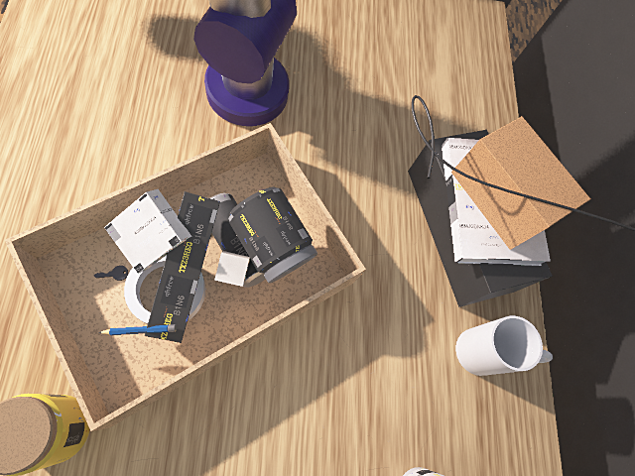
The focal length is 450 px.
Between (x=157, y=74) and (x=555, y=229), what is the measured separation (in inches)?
31.43

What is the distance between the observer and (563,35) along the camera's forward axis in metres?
0.94

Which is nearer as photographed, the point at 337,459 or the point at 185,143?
the point at 337,459

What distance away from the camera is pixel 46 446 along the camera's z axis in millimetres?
460

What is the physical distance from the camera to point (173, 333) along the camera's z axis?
569mm

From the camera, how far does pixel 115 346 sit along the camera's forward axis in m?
0.61

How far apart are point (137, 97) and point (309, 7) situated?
1.205 feet

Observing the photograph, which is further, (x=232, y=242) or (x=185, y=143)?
(x=185, y=143)

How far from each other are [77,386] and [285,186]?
0.39 meters

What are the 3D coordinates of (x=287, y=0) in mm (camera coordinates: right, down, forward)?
(-42, -327, 622)

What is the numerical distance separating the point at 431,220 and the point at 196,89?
0.45 m

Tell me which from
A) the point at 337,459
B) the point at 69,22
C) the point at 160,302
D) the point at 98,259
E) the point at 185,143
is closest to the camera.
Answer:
the point at 160,302

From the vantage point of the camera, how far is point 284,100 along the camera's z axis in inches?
29.32

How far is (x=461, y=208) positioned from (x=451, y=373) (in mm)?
242

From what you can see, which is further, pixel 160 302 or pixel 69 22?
pixel 69 22

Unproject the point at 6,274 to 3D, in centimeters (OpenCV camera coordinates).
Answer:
(-42.7, 5.0, 62.1)

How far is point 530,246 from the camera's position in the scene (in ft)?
2.00

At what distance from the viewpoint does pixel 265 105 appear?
730mm

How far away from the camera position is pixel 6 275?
24.42 inches

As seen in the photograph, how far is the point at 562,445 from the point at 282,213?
68.4 centimetres

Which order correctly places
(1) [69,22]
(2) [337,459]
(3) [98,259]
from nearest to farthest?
(2) [337,459]
(3) [98,259]
(1) [69,22]

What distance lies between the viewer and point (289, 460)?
59.2 centimetres

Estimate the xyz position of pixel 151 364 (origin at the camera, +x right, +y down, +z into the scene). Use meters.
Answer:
(-0.222, 0.169, 0.605)
